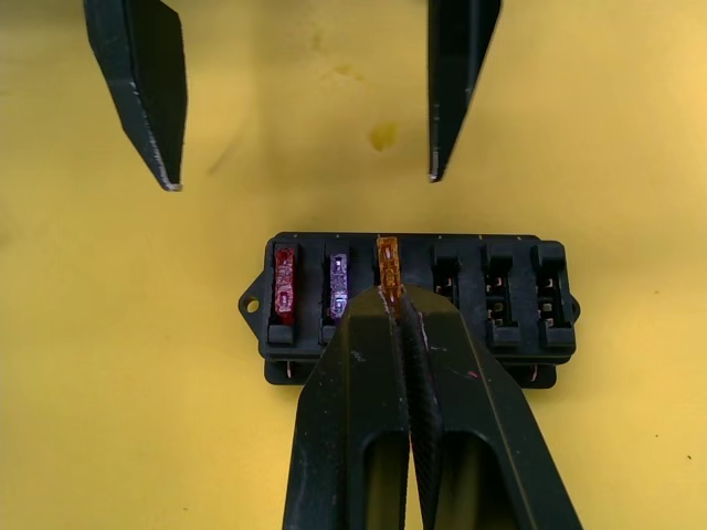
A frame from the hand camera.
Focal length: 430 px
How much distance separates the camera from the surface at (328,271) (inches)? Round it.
5 inches

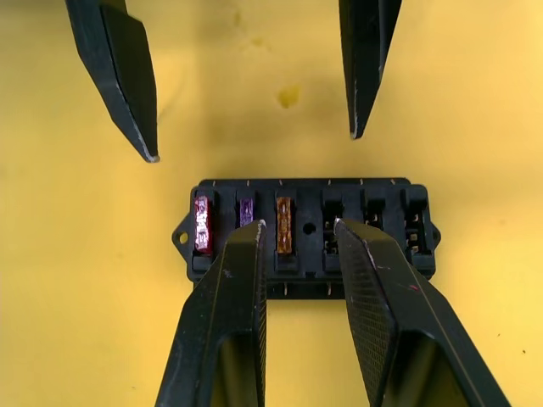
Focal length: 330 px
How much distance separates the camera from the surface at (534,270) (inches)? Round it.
5 inches

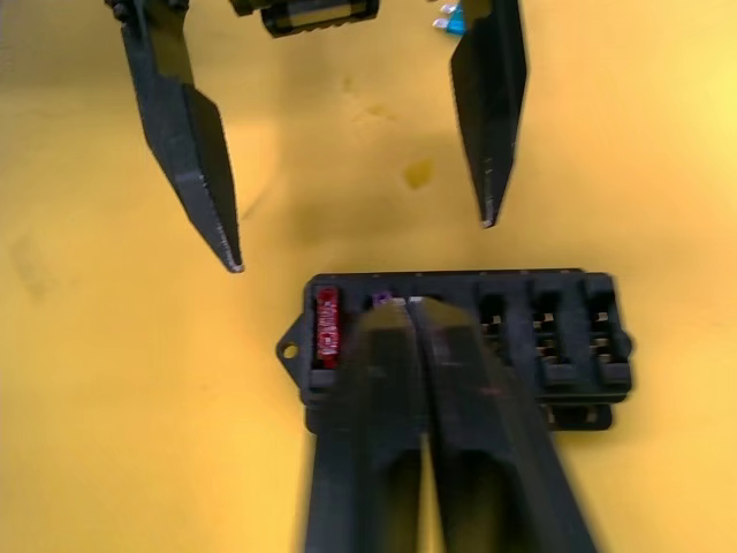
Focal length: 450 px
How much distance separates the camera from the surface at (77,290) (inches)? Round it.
6 inches

